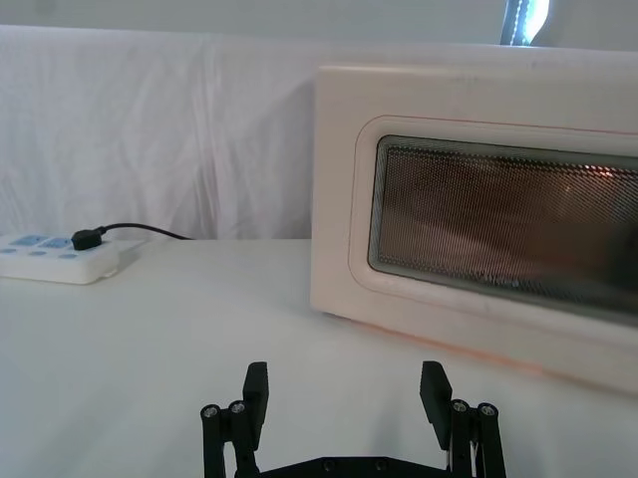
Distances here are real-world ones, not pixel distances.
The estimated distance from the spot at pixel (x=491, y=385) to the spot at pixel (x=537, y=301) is 82mm.
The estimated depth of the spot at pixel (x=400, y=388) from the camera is 324mm.
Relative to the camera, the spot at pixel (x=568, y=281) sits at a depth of 321mm.
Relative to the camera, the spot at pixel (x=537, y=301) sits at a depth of 334mm.
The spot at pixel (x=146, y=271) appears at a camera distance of 510mm.
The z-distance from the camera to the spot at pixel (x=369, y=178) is 358mm.
